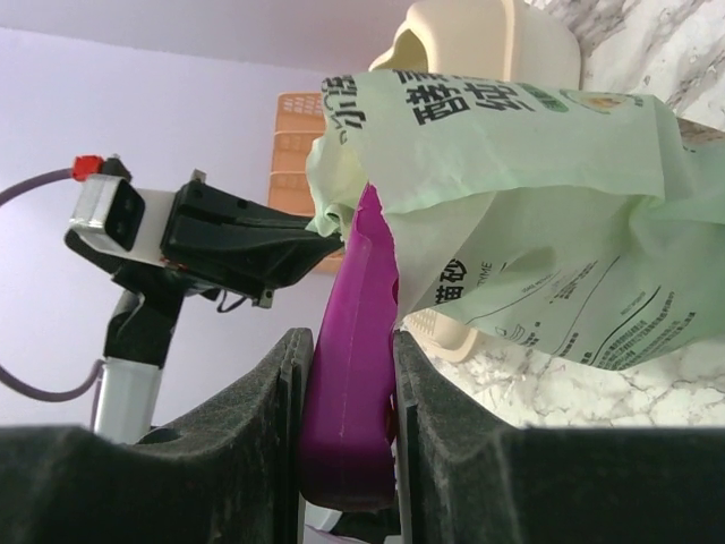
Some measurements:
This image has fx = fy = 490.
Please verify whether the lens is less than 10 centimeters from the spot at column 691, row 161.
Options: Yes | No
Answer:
No
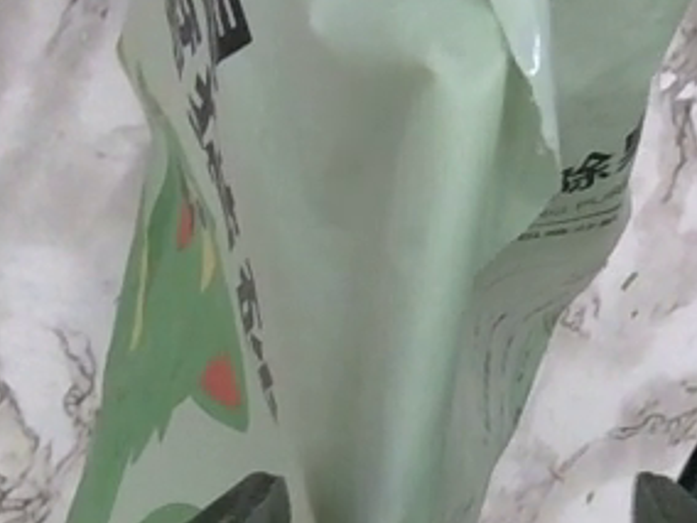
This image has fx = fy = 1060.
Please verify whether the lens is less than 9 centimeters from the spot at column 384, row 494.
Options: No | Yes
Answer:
No
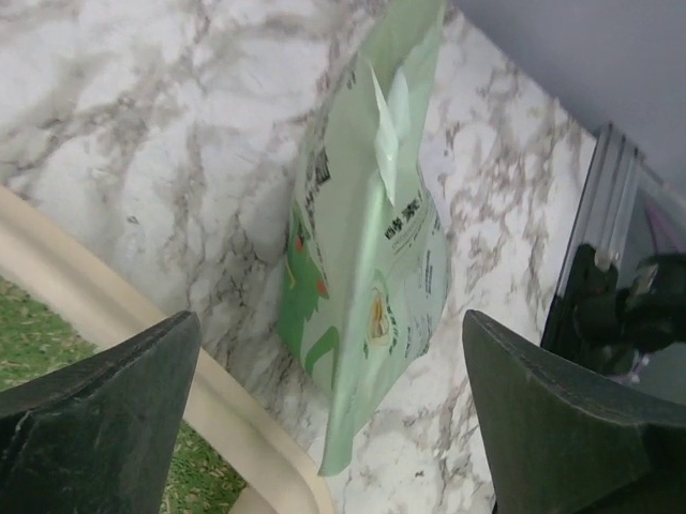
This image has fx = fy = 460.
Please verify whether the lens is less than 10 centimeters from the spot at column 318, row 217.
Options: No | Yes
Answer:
No
